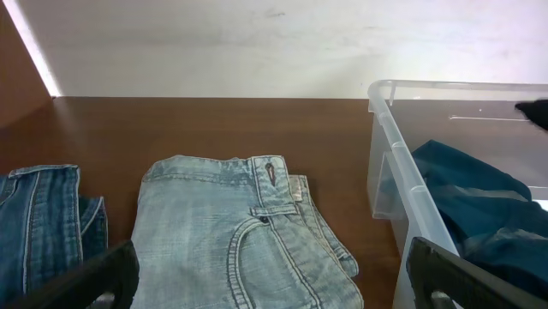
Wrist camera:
how much left or right till im lined up with the dark garment at pixel (495, 220)

Right 18 cm

Give the horizontal offset in the image from the fingertips to the container at pixel (461, 114).

Right 22 cm

Distance from the jaw tips to the container at pixel (461, 114) along the approach axis?

24 cm

